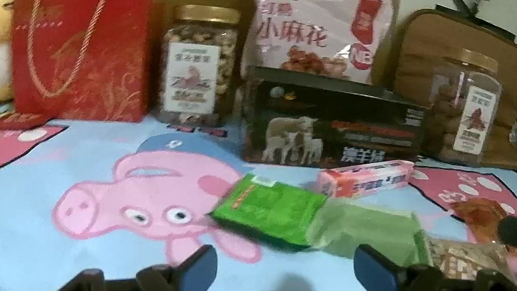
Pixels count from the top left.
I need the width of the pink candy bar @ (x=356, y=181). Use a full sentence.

Side to side, the width of the pink candy bar @ (x=356, y=181) is about 0.03m.

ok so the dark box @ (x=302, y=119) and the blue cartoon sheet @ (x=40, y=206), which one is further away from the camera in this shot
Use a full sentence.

Checking the dark box @ (x=302, y=119) against the blue cartoon sheet @ (x=40, y=206), the farther from the camera turns out to be the dark box.

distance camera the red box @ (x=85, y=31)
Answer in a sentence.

The distance between the camera and the red box @ (x=85, y=31) comes out to 0.29m.

